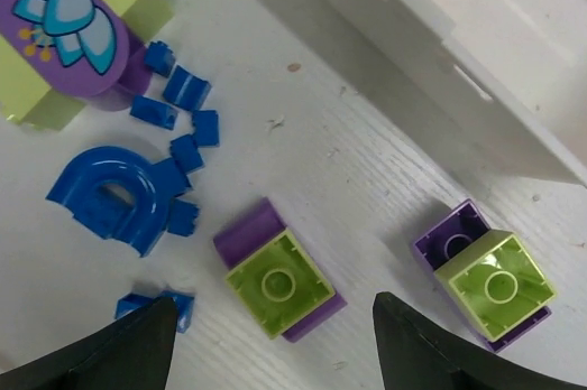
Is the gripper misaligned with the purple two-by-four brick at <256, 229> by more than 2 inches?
No
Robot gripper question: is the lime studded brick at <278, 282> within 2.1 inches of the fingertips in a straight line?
Yes
